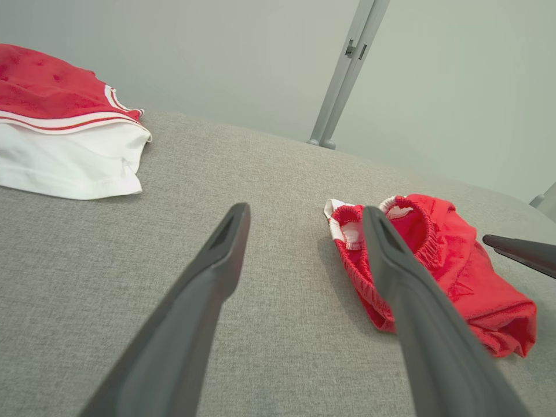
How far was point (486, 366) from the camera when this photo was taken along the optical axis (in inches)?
2.03

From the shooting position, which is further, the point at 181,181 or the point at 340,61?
the point at 340,61

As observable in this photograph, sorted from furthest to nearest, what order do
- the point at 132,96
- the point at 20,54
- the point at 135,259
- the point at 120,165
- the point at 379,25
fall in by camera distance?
the point at 132,96
the point at 379,25
the point at 20,54
the point at 120,165
the point at 135,259

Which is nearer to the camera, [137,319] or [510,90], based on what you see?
[137,319]

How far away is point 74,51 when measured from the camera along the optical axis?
584 millimetres

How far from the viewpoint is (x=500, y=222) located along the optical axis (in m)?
0.409

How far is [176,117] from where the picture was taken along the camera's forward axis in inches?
15.21

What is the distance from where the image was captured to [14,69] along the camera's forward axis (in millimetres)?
292

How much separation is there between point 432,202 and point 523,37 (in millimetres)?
741

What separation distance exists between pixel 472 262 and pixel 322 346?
0.150 meters

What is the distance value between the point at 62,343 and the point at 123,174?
5.10 inches

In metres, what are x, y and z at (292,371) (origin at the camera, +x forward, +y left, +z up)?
(0.176, -0.009, -0.100)

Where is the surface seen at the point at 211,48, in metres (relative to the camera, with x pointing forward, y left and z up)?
(0.598, 0.141, 0.342)

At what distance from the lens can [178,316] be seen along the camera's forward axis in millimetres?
65

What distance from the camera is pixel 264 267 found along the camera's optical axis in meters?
0.224

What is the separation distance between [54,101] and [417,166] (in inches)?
34.73

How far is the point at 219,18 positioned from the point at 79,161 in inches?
18.81

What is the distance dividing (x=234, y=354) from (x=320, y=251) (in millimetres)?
111

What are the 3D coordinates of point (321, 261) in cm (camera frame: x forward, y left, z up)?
(24.2, -3.8, -4.5)

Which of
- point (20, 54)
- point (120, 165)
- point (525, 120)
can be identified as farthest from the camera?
point (525, 120)

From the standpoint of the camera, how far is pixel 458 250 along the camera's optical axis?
224 mm

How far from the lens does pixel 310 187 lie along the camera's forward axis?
12.77 inches

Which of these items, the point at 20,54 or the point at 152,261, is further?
the point at 20,54
